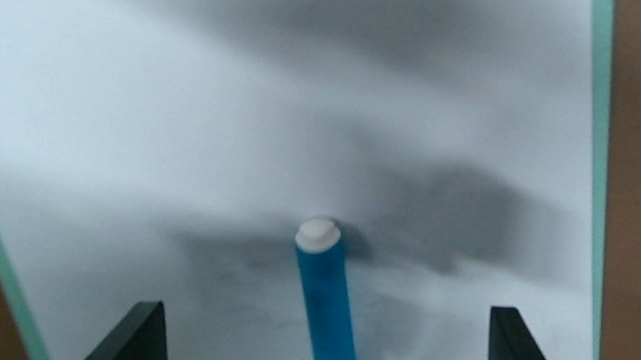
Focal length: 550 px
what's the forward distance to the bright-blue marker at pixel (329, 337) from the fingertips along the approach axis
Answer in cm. 2.6 cm.
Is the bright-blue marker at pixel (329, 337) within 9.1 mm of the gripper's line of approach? No.
